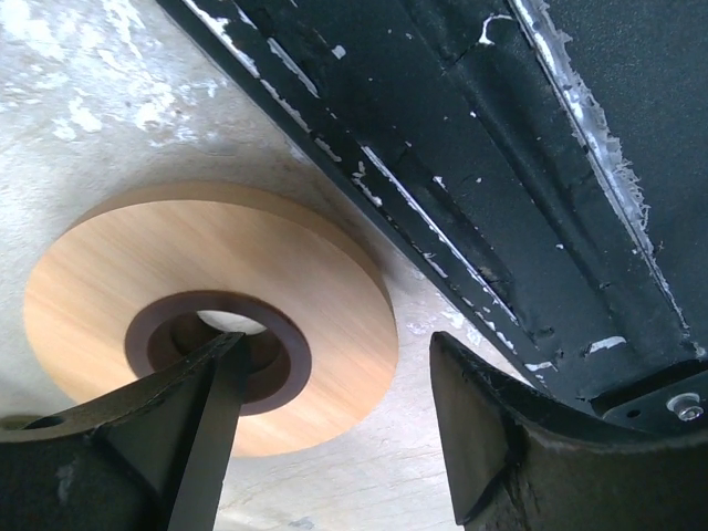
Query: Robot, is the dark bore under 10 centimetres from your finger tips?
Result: Yep.
